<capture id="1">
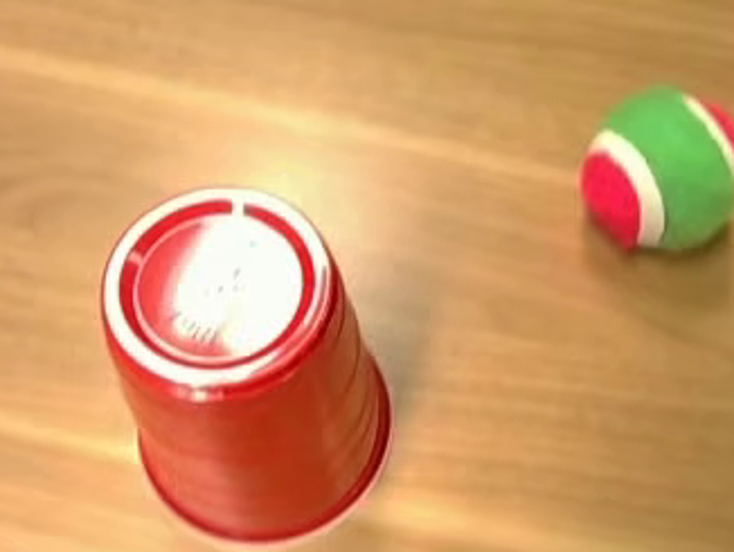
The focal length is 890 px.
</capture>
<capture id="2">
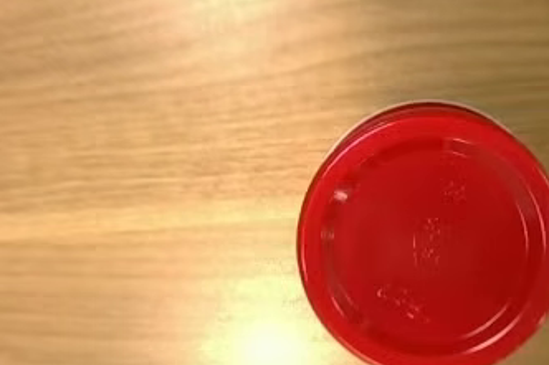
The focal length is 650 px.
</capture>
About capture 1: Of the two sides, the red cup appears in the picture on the left.
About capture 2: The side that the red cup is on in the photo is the right.
